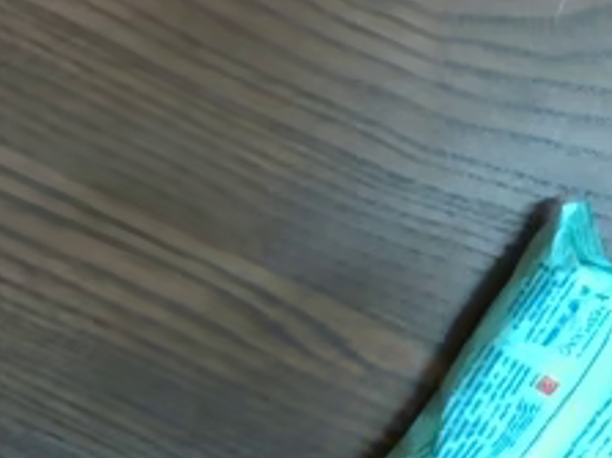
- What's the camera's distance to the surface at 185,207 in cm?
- It's roughly 26.4 cm from the lens.
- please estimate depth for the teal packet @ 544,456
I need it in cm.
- Approximately 23.7 cm.
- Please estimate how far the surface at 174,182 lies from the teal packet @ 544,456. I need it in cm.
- Looks like 13.0 cm.
